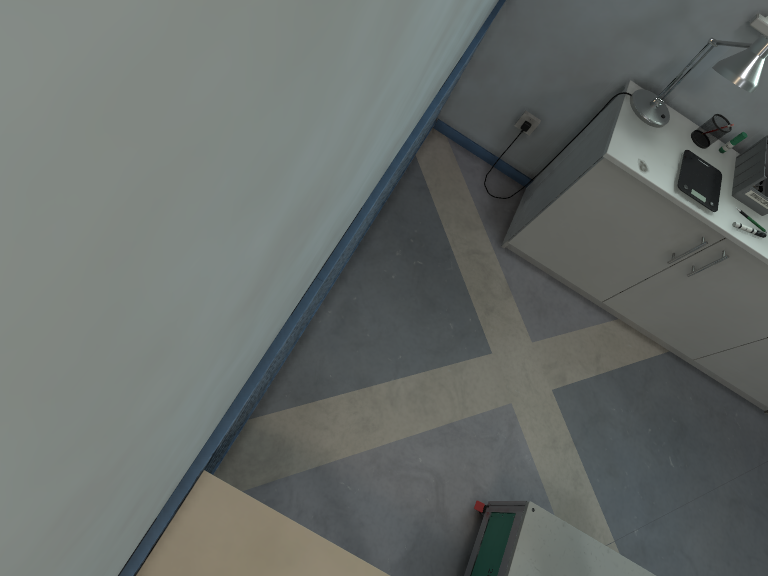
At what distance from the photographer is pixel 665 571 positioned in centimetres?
190.8

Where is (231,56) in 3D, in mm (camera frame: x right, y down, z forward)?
(-49, -75, 157)

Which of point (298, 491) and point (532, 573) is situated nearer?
point (532, 573)

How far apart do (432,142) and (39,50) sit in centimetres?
245.1

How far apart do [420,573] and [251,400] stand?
922 mm

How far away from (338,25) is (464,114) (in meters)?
2.25

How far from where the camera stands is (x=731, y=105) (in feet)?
5.89

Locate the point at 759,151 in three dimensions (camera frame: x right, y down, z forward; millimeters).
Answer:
(1360, -494, 1758)

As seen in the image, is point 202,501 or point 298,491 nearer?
point 202,501

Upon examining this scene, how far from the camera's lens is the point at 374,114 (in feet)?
1.71

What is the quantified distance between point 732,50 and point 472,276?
47.89 inches

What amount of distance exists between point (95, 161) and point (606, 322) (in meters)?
2.48

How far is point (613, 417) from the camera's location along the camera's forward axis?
83.31 inches

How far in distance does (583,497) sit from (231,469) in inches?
53.29

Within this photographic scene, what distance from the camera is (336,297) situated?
76.03 inches

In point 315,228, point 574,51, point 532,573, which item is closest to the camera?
point 315,228

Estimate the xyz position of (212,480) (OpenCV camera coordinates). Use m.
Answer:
(-0.313, 0.351, 0.885)

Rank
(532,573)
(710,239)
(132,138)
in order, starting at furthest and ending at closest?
(710,239) → (532,573) → (132,138)

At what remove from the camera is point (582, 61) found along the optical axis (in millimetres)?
1905

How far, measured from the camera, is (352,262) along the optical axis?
201.6 centimetres

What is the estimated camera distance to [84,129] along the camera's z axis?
0.369 feet

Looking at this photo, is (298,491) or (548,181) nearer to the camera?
(298,491)

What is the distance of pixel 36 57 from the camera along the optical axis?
3.52 inches
